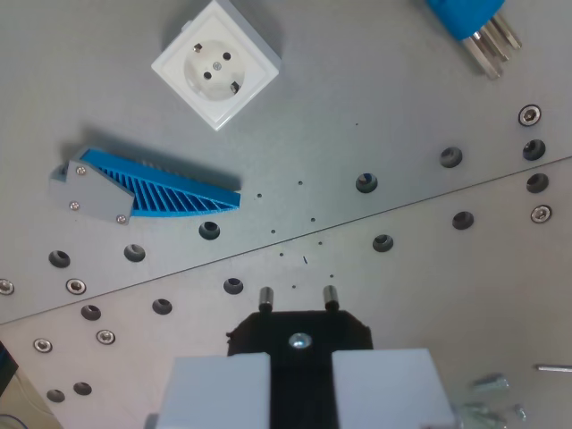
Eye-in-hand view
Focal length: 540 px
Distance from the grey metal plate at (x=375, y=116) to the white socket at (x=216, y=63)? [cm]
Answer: roughly 13.2 centimeters
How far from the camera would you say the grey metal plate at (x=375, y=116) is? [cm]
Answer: That's 42.5 centimeters.
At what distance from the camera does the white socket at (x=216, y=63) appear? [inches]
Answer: Estimated at 14.5 inches.
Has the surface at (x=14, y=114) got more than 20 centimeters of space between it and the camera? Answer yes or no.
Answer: yes
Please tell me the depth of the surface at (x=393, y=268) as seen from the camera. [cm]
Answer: The depth is 49.0 centimeters.
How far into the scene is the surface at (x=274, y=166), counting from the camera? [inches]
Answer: Roughly 17.3 inches from the viewpoint.
